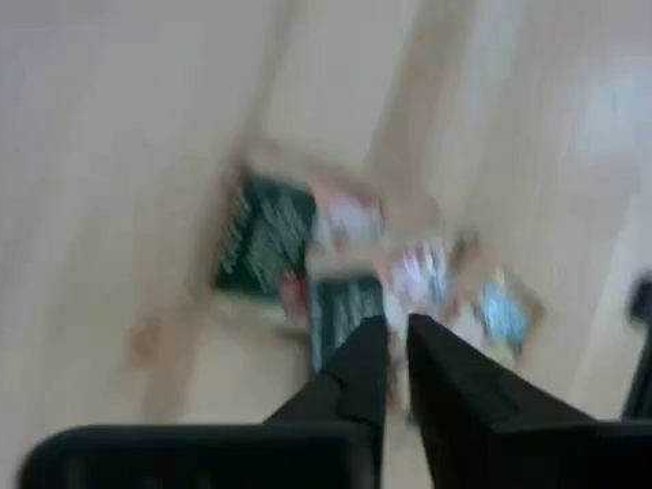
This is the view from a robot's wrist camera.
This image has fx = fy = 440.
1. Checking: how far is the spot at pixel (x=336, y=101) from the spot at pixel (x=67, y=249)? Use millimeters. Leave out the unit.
102
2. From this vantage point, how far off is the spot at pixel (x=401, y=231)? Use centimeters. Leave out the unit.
17.5
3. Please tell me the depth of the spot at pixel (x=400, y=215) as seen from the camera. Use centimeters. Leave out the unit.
17.4
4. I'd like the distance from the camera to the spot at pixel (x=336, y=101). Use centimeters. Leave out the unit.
16.2
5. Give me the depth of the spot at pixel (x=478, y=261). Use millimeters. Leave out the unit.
187
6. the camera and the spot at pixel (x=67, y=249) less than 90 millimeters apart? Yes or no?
No.
